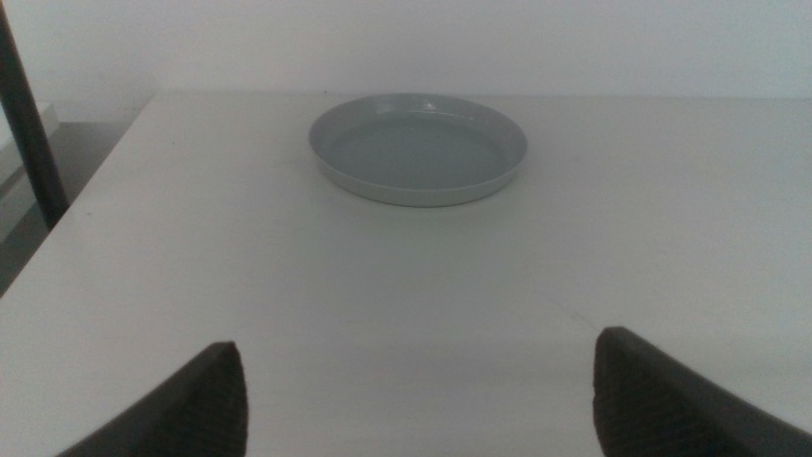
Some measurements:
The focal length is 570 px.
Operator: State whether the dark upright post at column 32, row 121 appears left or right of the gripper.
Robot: Left
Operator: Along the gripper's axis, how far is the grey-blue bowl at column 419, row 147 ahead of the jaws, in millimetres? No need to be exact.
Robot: 417mm
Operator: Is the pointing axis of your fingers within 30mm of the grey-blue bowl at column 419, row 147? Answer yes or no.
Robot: No
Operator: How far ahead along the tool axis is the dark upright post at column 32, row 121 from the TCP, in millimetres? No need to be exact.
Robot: 286mm
